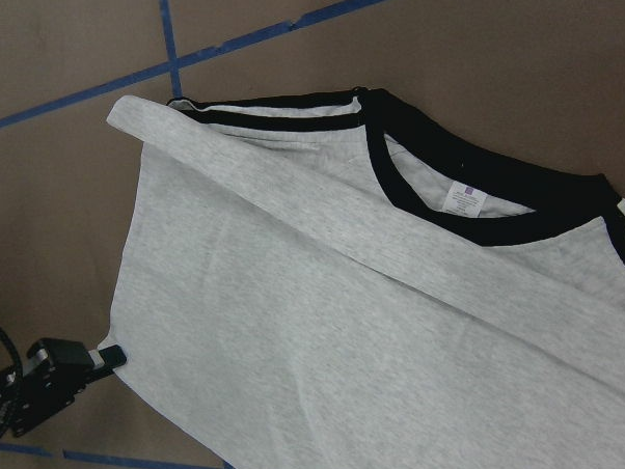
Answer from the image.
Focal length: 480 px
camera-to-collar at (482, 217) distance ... 34.4 centimeters.
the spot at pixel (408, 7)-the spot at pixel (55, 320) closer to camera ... The spot at pixel (408, 7).
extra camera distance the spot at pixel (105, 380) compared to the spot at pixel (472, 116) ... 17.0 centimeters.
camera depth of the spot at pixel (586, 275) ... 32.1 centimeters.
